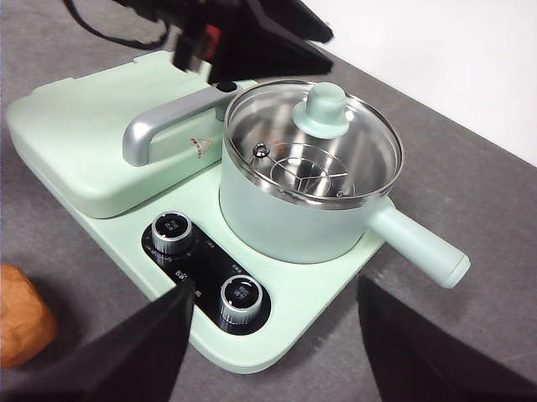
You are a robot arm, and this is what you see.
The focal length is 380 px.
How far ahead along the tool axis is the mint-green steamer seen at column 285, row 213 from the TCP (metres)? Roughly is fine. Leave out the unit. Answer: 0.17
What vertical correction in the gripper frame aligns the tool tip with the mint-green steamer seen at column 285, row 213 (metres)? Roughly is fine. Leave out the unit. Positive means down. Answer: 0.05
